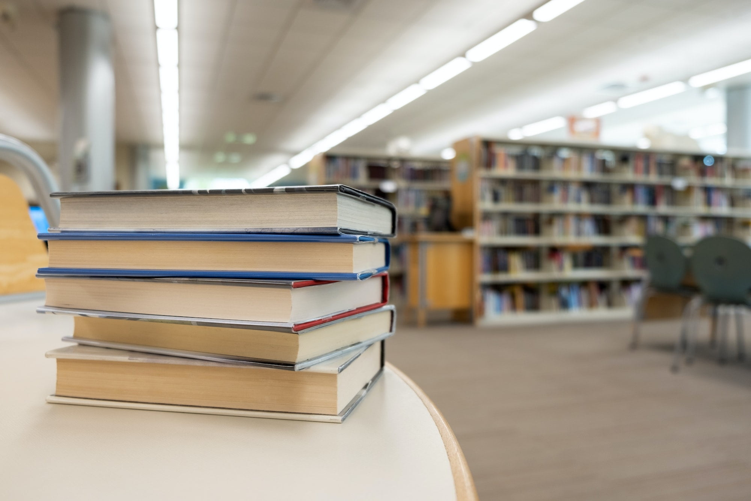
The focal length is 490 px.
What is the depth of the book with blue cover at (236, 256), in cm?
41.9
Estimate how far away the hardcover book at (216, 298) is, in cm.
41.9
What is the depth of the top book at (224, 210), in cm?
42.6
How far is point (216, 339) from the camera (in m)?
0.42
